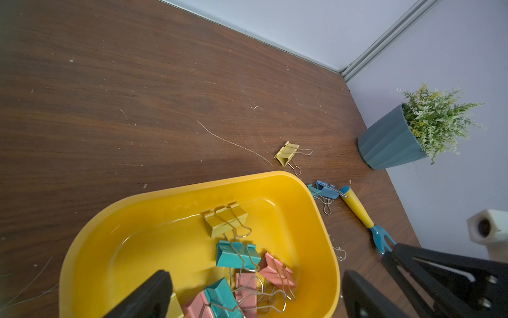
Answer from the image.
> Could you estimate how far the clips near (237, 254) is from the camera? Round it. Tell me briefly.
Measured from the camera, the clips near (237, 254) is 0.21 metres away.
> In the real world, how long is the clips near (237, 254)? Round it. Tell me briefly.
Tip to tip, the clips near (237, 254) measures about 0.06 metres.
